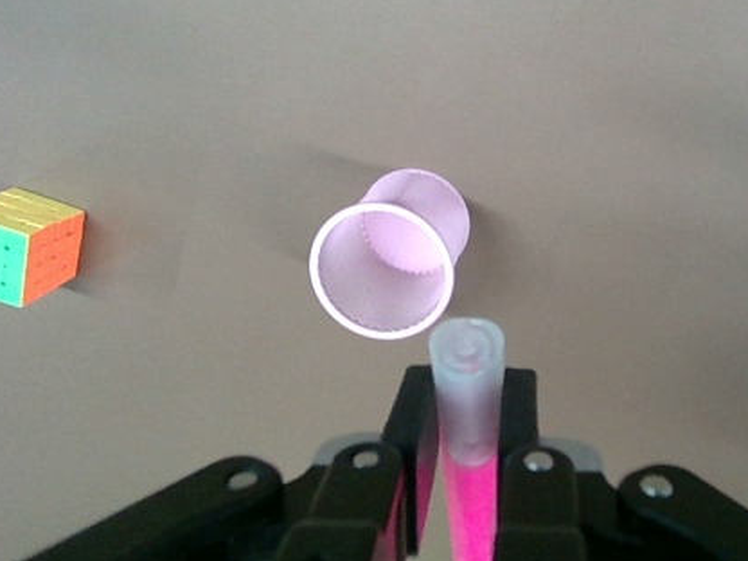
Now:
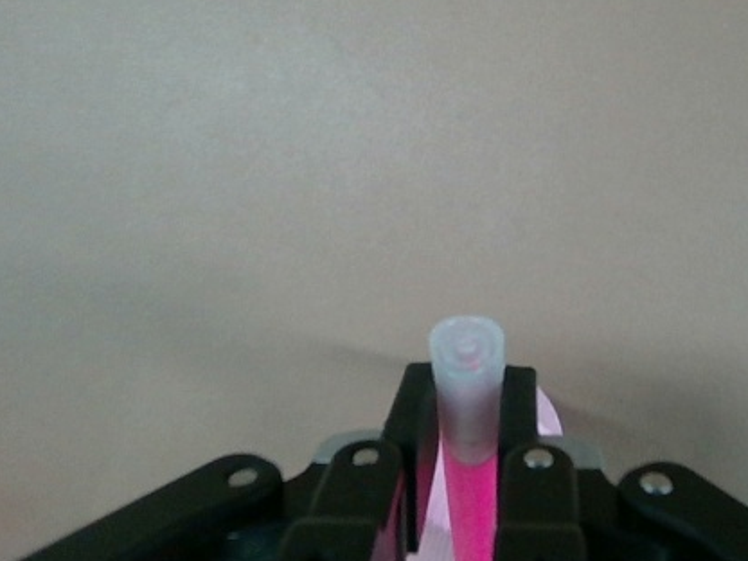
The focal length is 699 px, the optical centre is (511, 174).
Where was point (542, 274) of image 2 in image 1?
[460, 116]
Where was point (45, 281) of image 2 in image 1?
[141, 102]
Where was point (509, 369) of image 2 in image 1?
on the gripper
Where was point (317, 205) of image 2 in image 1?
[310, 61]
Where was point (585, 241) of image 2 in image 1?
[491, 96]
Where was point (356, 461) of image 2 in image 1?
on the gripper
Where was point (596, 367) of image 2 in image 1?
[494, 179]
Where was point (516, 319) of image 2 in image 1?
[443, 145]
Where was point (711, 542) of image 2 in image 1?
on the gripper
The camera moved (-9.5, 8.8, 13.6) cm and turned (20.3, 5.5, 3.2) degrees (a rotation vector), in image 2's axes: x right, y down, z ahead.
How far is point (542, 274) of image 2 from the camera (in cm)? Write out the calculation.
Match in image 1: (460, 116)
Lens distortion: small
Corrected for the turn = (460, 116) rotated by (-20.3, -5.5, -3.2) degrees = (392, 375)
Disparity in x = 392 - 542 = -150 px
Pixels from centre = 392 - 511 = -119 px
Depth = (focal length * move right - pixels from centre * move ahead) / disparity = (699 * (-9.5) - (-119) * 13.6) / (-150) = (-6640.5 - (-1618.4)) / (-150) = -5022.1 / (-150) = 33.5 cm
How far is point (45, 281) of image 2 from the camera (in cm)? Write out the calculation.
Match in image 1: (141, 102)
Lens distortion: small
Corrected for the turn = (141, 102) rotated by (-20.3, -5.5, -3.2) degrees = (39, 382)
Disparity in y = 382 - 281 = 101 px
Pixels from centre = 382 - 174 = 208 px
Depth = (focal length * move down - pixels from centre * move ahead) / disparity = (699 * 8.8 - 208 * 13.6) / 101 = (6151.2 - 2828.8) / 101 = 3322.4 / 101 = 32.9 cm
